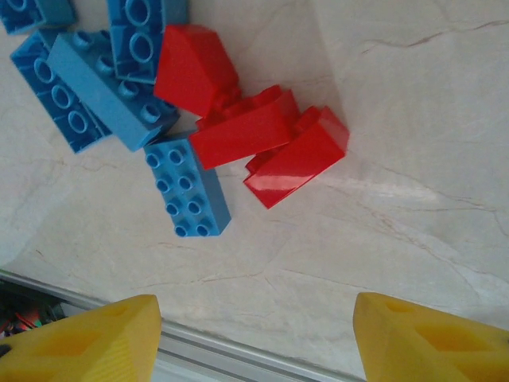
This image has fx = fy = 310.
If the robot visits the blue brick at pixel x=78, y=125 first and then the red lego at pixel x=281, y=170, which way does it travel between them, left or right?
Right
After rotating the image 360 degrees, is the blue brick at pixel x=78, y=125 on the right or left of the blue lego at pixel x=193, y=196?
Left
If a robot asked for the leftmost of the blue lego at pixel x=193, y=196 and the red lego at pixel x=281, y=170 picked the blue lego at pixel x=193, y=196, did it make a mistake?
No
